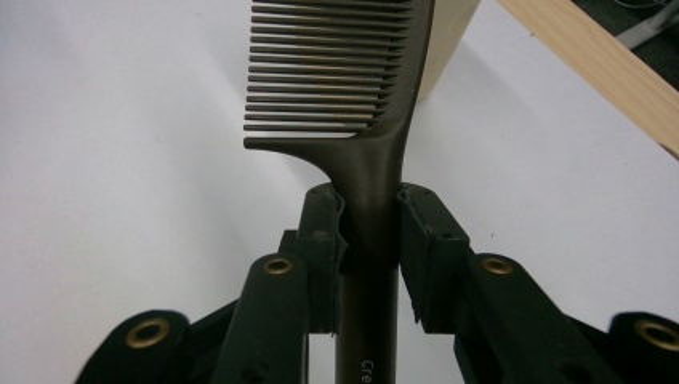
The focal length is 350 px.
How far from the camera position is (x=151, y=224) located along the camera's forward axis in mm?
202

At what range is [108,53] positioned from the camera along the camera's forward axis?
246 mm

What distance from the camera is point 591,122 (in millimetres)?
256

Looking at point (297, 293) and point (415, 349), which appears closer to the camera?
point (297, 293)

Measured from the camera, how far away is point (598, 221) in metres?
0.23

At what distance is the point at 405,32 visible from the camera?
96mm

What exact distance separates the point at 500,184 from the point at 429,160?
49 mm

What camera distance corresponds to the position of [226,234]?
204 mm

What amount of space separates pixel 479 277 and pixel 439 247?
1.0 centimetres

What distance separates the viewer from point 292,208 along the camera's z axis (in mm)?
213

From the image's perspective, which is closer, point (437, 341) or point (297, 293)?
point (297, 293)

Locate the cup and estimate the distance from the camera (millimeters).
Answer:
(447, 40), 192 millimeters

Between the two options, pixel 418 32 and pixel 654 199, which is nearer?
pixel 418 32

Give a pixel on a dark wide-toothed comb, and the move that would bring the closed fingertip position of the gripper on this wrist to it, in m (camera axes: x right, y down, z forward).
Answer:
[337,72], offset (-0.009, -0.040, -0.015)

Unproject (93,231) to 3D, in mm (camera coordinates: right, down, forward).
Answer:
(-141, 23, 198)

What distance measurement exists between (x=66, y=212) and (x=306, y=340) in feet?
0.70

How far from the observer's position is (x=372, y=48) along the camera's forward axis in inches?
3.82

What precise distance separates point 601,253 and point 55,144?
35.0cm

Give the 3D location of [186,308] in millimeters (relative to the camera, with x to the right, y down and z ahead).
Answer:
(-82, 63, 187)
